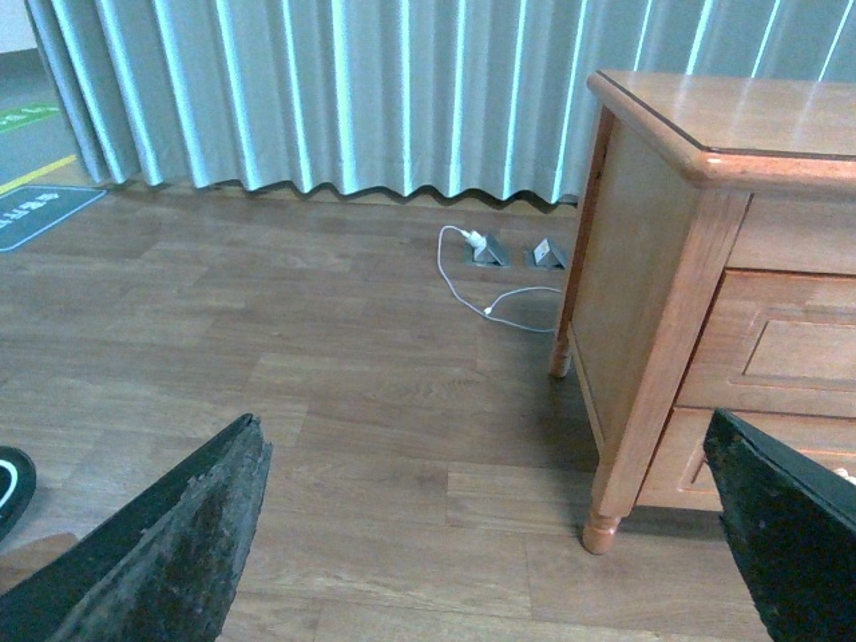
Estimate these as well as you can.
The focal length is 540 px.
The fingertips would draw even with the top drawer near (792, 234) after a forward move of 31.5 cm.
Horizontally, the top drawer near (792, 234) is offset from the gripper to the right.
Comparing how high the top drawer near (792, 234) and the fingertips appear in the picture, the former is higher.
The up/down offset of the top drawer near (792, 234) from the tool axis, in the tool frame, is 7.6 cm down.
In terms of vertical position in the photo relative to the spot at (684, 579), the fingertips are further up.
